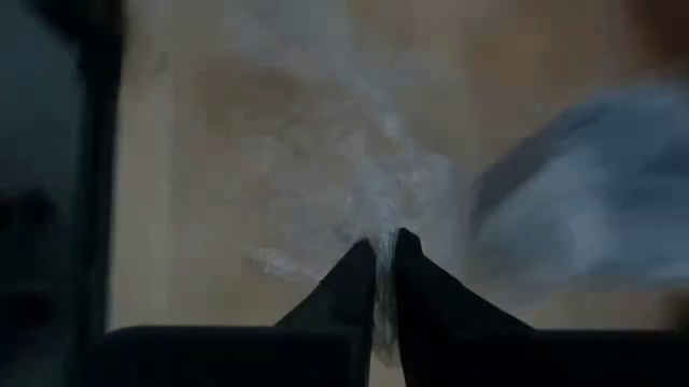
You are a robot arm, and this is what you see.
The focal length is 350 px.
The point at <69, 103> sits 23.4 cm from the camera.
Given the point at <20, 229> and the point at <645, 323>, the farther one from the lens is the point at <645, 323>.
The scene depth at the point at <278, 195> is 24.4 cm.
The estimated distance from the point at <31, 197> to the point at <645, 323> is 42.6 cm.
